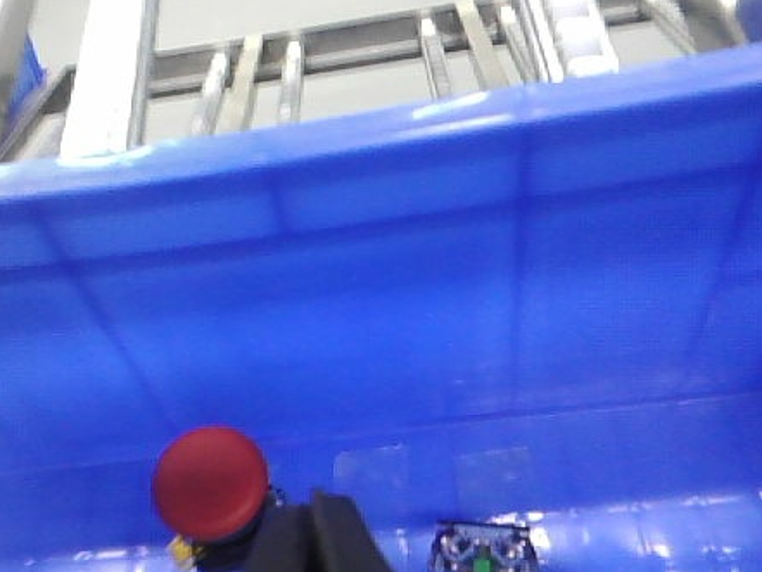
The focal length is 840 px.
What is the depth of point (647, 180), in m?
0.23
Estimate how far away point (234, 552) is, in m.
0.28
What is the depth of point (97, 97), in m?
0.53
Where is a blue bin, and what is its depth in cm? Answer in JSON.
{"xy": [548, 301], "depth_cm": 27.4}
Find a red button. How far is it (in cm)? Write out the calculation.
Pixel: (209, 486)
Edges: (157, 509), (262, 457)
Size in pixels = √((262 - 157)² + (509 - 457)²) = 117 px
True size ≈ 3.6 cm
Distance from the camera = focal length × true size / size in pixels = 840 × 3.6 / 117 = 25.8 cm
